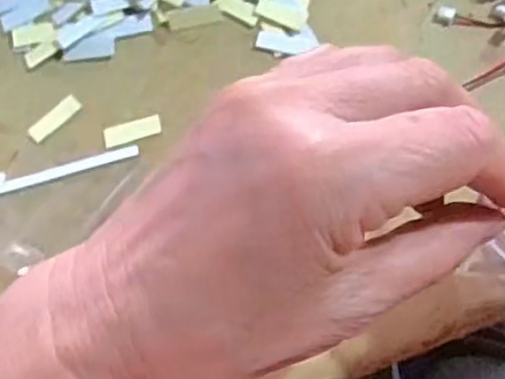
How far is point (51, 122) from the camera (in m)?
0.35
